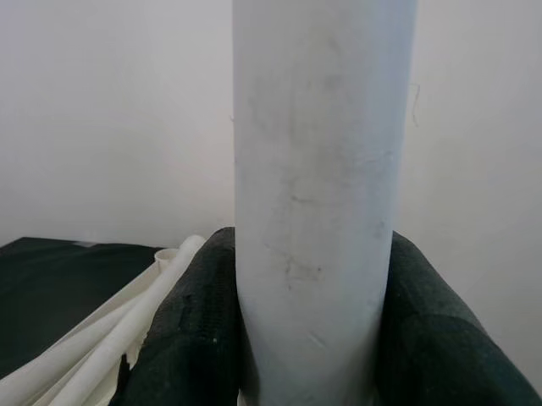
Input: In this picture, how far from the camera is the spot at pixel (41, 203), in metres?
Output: 0.793 metres
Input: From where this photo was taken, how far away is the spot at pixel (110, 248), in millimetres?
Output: 824 millimetres
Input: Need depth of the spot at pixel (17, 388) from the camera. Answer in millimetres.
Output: 357 millimetres
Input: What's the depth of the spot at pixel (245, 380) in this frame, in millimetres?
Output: 70 millimetres
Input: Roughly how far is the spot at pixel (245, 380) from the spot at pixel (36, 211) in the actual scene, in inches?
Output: 35.7 inches
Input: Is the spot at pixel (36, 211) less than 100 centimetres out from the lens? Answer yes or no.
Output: yes
